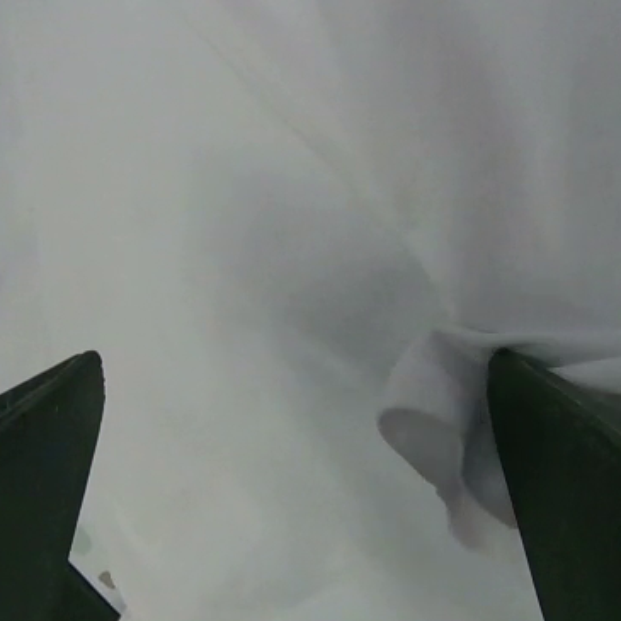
1. My fingers vs the white cloth located at (240, 133): how far apart, left to right? (in inches)
left 0.6 inches
2. How far does the hand need to go straight ahead to be even with the white cloth located at (240, 133)? (in inches)
roughly 2.5 inches
